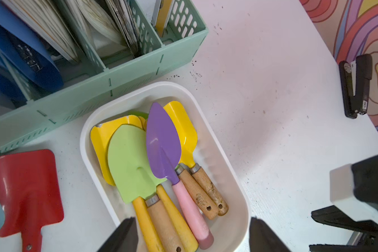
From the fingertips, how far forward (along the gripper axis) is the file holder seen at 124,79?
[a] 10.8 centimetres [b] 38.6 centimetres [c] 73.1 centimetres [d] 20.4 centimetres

d

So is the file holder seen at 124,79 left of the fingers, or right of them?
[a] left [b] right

a

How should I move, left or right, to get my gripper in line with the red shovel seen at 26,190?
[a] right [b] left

b

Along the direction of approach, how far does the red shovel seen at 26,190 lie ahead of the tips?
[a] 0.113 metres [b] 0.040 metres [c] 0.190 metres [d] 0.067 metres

a

